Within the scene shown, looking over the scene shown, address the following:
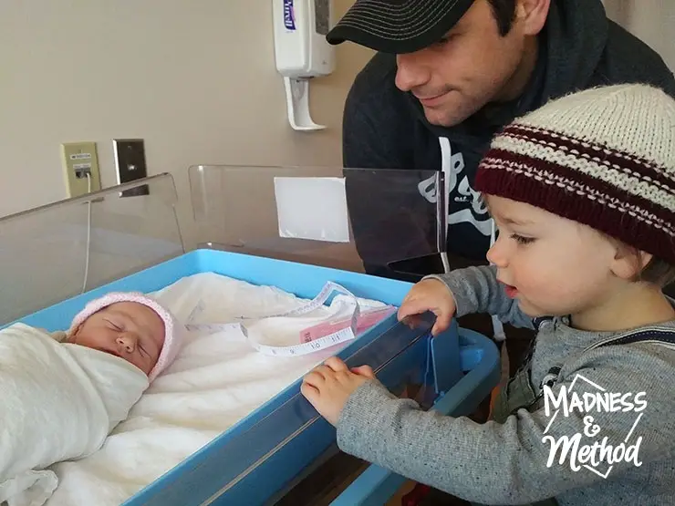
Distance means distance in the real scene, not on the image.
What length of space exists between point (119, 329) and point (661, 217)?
28.3 inches

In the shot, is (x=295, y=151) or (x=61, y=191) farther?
(x=295, y=151)

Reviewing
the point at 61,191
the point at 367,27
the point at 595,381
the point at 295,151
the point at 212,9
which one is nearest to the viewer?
the point at 595,381

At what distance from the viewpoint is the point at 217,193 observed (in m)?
1.34

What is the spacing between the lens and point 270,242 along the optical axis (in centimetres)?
131

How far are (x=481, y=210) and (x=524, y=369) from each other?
0.45 meters

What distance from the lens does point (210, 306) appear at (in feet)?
3.60

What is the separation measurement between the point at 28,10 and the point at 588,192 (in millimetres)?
910

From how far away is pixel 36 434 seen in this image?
661mm

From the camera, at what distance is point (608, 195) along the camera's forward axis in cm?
63

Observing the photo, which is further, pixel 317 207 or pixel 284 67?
pixel 284 67

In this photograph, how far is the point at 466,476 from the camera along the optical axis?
612mm

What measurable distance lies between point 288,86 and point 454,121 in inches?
25.5

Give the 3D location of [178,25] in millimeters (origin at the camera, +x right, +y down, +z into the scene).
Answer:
(-329, -471, 1283)

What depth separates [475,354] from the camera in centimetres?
94

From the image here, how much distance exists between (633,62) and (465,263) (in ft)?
1.62

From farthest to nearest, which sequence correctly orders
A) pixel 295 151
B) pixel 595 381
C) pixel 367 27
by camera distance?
pixel 295 151 → pixel 367 27 → pixel 595 381

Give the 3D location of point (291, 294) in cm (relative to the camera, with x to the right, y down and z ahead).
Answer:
(-8, 8, 112)

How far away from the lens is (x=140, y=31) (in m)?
1.21

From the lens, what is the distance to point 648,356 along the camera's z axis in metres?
0.64

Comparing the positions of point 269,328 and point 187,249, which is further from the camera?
point 187,249

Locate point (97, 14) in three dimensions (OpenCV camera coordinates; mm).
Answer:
(-432, -430, 1118)

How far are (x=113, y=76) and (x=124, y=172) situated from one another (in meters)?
0.18
